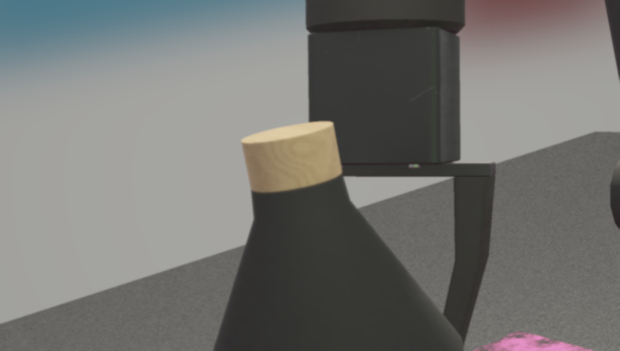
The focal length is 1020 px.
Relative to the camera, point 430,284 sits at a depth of 392 centimetres.
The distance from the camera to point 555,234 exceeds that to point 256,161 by 395 centimetres.
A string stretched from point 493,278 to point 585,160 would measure 199 centimetres.
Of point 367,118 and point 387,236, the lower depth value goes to point 367,118.
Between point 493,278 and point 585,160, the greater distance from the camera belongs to point 585,160.
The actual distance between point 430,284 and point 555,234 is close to 69 centimetres.
